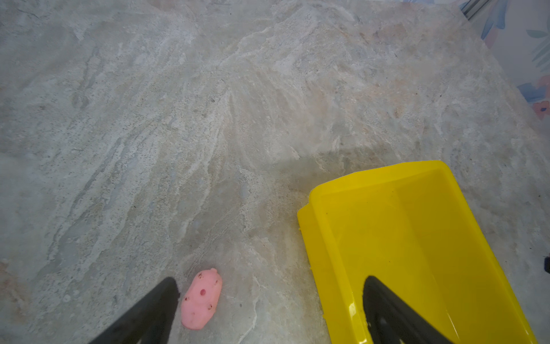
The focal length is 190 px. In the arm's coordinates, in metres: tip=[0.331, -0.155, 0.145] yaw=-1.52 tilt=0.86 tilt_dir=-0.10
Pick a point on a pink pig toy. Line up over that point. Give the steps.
Pink pig toy: at (199, 302)
Spot straight below the gripper: (249, 272)
Error right in the image ≈ -0.045 m
Error up in the image ≈ -0.021 m
Image right, in the arm's axes = (cos(yaw), sin(yaw)) = (cos(-1.52), sin(-1.52)) = (0.051, -0.999)
Image up, in the arm's axes = (-sin(yaw), cos(yaw)) = (0.999, 0.051)
Move = error right · image right + error up · image up = -0.045 · (0.051, -0.999) + (-0.021) · (0.999, 0.051) = (-0.023, 0.044) m
Target = tip + move = (0.331, -0.155) + (-0.023, 0.044) = (0.308, -0.111) m
Length of the move = √((-0.023)² + 0.044²) = 0.050 m
Lined up before moving (within 0.02 m)? 0.050 ≥ 0.02, so no
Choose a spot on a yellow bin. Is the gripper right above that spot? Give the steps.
Yellow bin: at (388, 224)
Spot straight below the gripper: (249, 272)
Error right in the image ≈ 0.186 m
Error up in the image ≈ 0.051 m
Image right, in the arm's axes = (cos(yaw), sin(yaw)) = (cos(-1.52), sin(-1.52)) = (0.051, -0.999)
Image up, in the arm's axes = (-sin(yaw), cos(yaw)) = (0.999, 0.051)
Move = error right · image right + error up · image up = 0.186 · (0.051, -0.999) + 0.051 · (0.999, 0.051) = (0.060, -0.183) m
Target = tip + move = (0.331, -0.155) + (0.060, -0.183) = (0.391, -0.338) m
Length of the move = √(0.060² + (-0.183)²) = 0.193 m
Lined up (within 0.02 m)? 0.193 ≥ 0.02, so no
